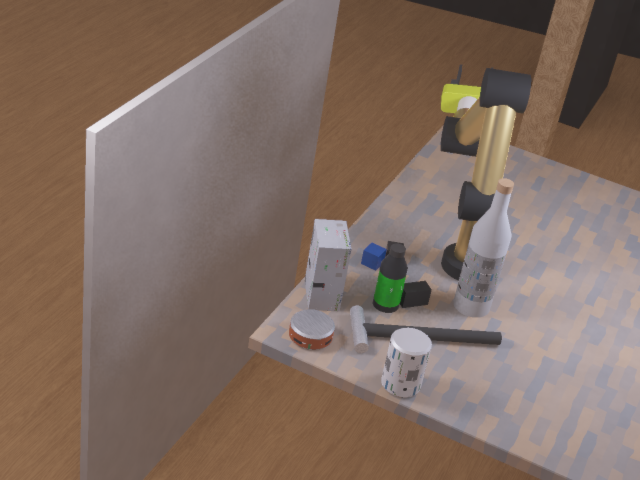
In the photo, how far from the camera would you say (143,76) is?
4594 mm

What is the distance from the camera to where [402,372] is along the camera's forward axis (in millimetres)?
1970

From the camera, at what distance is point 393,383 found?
1992 millimetres

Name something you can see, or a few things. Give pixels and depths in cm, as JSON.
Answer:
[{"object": "block", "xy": [415, 294], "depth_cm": 221.0}, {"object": "can", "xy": [311, 329], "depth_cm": 207.3}]

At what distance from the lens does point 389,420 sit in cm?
315.3

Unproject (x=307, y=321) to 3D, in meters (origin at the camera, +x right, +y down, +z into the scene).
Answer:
(-0.024, 0.154, 2.091)

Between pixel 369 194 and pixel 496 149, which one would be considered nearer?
pixel 496 149

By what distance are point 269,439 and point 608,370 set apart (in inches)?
45.63

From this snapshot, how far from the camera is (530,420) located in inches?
79.00

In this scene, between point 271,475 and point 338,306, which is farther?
point 271,475

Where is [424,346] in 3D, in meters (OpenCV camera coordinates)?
(0.186, 0.189, 1.962)

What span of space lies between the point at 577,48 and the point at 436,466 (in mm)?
1865

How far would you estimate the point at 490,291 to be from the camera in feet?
7.208

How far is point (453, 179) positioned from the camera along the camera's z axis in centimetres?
265.1

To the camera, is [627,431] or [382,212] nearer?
[627,431]

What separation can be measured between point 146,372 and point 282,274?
29.37 inches

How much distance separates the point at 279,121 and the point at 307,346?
2.888 ft

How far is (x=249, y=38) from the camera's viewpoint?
2.446 m
